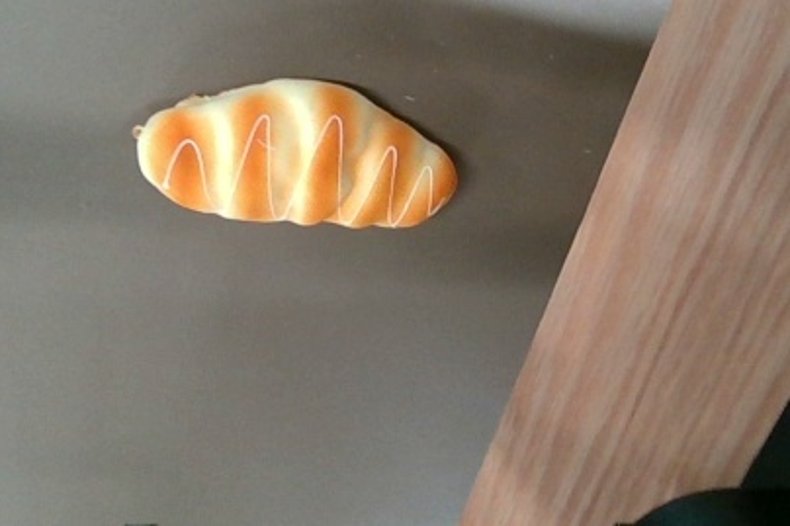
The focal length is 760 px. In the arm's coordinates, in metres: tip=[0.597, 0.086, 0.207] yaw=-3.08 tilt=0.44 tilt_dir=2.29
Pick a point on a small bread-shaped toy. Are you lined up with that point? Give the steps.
Small bread-shaped toy: pixel (298, 151)
Spot straight below the gripper: (285, 188)
Error right in the image ≈ 0.006 m
Error up in the image ≈ 0.015 m
Image right, in the arm's axes = (cos(yaw), sin(yaw)) = (cos(-3.08), sin(-3.08)) = (-0.998, -0.062)
Image up, in the arm's axes = (-sin(yaw), cos(yaw)) = (0.062, -0.998)
Move = error right × image right + error up × image up = 0.006 × (-0.998, -0.062) + 0.015 × (0.062, -0.998) = (-0.005, -0.015) m
New position = tip + move = (0.597, 0.086) + (-0.005, -0.015) = (0.592, 0.071) m
Distance to move = √((-0.005)² + (-0.015)²) = 0.016 m
Lined up (within 0.02 m)? 0.016 < 0.02, so yes
